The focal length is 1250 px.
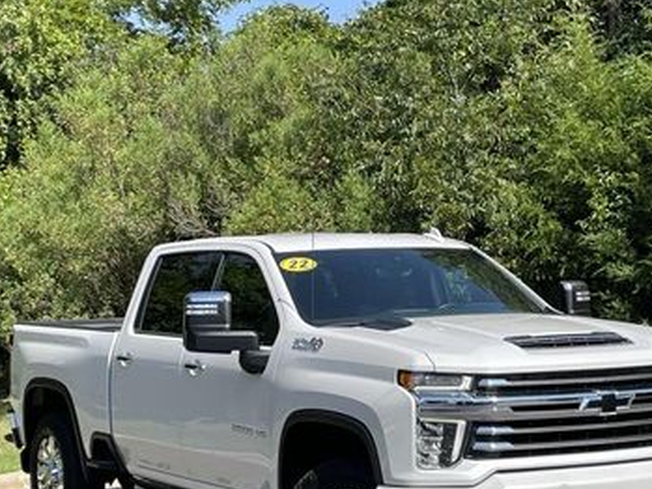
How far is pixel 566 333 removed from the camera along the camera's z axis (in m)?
6.25

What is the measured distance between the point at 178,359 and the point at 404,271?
144 centimetres

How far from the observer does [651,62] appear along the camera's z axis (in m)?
15.7

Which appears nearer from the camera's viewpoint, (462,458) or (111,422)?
(462,458)

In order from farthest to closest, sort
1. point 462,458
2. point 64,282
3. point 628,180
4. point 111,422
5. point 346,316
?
point 64,282 > point 628,180 > point 111,422 > point 346,316 > point 462,458

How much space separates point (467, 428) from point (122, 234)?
10.4 metres

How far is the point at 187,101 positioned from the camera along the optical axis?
15978 millimetres

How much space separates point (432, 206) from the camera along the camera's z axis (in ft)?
46.5

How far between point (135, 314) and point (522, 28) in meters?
8.38

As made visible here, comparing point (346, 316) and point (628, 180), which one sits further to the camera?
point (628, 180)

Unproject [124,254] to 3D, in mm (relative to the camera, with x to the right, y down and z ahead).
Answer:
(-2522, 128, 15782)

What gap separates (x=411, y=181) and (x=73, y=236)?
4.39 metres

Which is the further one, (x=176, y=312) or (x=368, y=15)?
(x=368, y=15)

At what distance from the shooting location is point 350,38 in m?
16.3

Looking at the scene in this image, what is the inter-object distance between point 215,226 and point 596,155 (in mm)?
4708

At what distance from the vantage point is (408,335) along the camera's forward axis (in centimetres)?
616

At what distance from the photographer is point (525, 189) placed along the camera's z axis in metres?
14.3

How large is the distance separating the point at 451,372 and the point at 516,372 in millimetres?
299

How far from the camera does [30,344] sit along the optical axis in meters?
9.39

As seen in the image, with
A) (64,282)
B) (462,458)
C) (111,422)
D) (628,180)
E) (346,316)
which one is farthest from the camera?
(64,282)

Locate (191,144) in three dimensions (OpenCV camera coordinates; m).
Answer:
(-1.65, -1.23, 15.43)

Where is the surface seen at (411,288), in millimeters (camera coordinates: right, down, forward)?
(503, 256, 7324)

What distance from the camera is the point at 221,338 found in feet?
21.8
